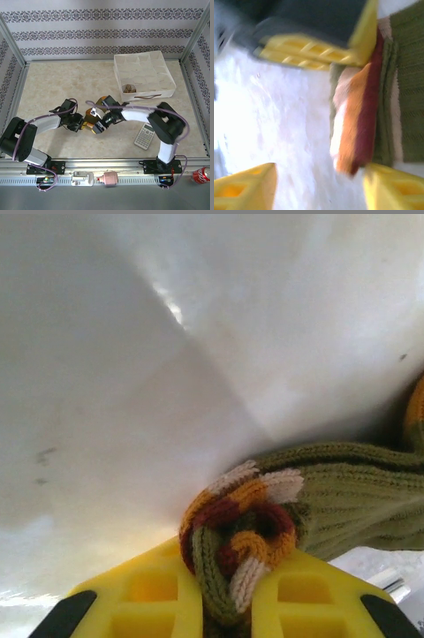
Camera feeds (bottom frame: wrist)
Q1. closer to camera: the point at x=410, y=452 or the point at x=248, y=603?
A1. The point at x=248, y=603.

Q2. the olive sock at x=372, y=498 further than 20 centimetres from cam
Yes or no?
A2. No.

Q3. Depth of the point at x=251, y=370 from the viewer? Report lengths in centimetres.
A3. About 6.3 centimetres.

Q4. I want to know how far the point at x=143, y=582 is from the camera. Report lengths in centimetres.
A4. About 7.2 centimetres.

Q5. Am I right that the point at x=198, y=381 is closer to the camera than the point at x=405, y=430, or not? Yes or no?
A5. Yes.

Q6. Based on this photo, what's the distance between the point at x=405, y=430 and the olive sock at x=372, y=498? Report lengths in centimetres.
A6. About 2.2 centimetres.

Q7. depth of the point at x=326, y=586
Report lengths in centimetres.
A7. About 6.9 centimetres.

